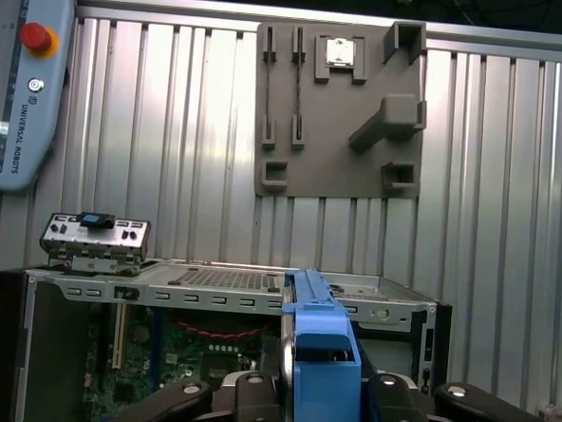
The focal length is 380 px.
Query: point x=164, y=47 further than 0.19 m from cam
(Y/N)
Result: Y
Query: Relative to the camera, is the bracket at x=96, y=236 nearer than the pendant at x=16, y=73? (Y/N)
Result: Y
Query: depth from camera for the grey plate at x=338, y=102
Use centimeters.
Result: 46.4 cm.
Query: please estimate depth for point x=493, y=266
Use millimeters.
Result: Somewhere near 471 mm.
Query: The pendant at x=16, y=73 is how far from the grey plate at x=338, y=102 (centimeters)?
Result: Estimated: 37.7 cm.
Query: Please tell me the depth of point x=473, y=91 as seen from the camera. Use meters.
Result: 0.478 m from the camera.
